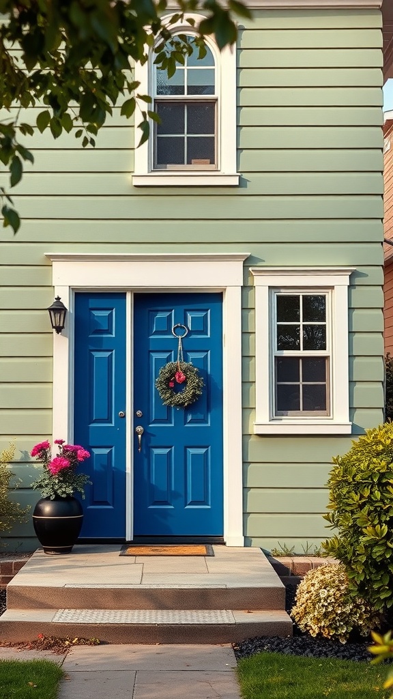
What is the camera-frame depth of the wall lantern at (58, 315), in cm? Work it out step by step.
Opposite edges: (54, 298), (62, 330)
Real size across the view ≈ 29.6 cm
Size in the image = √((62 - 54)² + (330 - 298)²) = 33 px
Focal length ≈ 770 px
Depth = focal length × real size / size in the image = 770 × 29.6 / 33 = 690.7 cm
